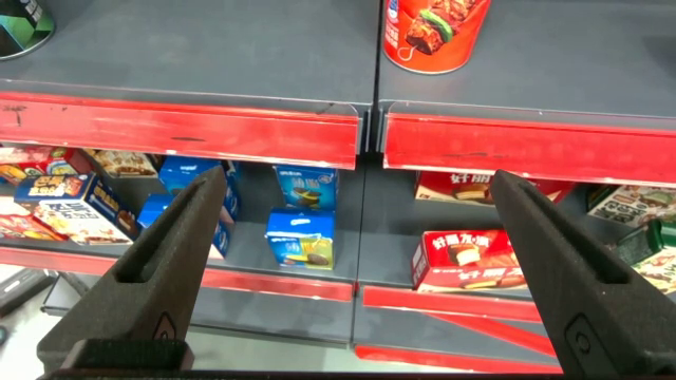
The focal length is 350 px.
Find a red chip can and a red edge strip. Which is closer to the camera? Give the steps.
Red chip can: at (433, 26), depth ≈ 23.5 cm
Red edge strip: at (230, 280), depth ≈ 63.4 cm
Compare the depths: 23.5 < 63.4
Closer: red chip can
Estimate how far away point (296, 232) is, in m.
0.520
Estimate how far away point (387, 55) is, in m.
0.274
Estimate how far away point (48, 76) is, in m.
0.265
